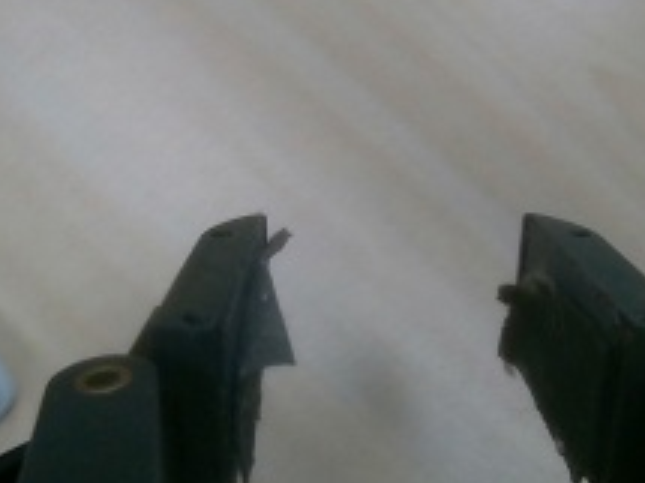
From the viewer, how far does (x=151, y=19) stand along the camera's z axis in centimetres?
15.8

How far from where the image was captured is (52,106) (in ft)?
0.49

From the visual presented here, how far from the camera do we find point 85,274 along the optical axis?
0.459 ft

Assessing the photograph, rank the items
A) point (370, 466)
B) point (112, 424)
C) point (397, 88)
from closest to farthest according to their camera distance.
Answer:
point (112, 424) → point (370, 466) → point (397, 88)

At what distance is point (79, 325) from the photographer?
0.14 metres

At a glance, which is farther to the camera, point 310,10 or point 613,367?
point 310,10

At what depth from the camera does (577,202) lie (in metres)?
0.16

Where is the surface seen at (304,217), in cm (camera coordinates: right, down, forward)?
(-0.4, -0.6, 14.9)

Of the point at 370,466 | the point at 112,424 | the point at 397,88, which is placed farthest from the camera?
the point at 397,88

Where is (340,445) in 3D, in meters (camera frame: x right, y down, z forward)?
(0.004, 0.042, 0.137)

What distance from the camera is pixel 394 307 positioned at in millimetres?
146

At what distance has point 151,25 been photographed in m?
0.16

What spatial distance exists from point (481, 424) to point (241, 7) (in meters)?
0.11

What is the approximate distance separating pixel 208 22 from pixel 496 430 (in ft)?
0.38

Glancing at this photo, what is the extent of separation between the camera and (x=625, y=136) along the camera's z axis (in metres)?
0.17

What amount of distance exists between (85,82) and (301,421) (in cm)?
9.1

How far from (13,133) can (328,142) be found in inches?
2.80

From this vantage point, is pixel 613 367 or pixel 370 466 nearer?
pixel 613 367

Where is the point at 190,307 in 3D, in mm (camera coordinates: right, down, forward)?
(-15, 8, 76)

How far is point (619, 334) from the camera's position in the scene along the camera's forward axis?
7.1cm

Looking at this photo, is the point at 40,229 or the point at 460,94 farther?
the point at 460,94

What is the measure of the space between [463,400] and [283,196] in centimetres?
6.0

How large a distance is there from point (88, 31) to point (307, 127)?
0.06 meters
